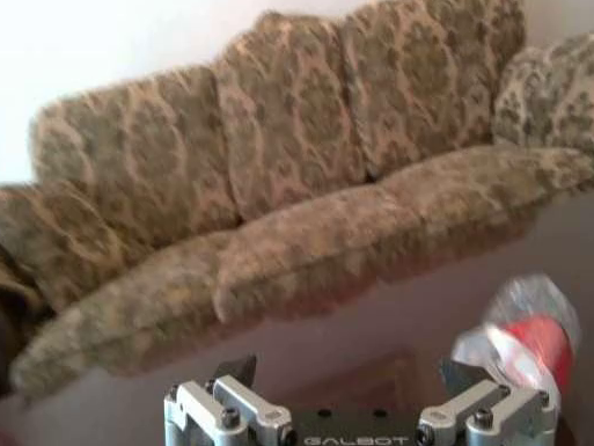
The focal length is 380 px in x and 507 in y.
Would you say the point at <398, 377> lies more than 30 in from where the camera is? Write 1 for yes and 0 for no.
0
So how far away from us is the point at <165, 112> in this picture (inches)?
59.6
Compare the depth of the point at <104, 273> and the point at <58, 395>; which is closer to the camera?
point at <58, 395>
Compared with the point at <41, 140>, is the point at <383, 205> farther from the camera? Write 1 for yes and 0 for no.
0
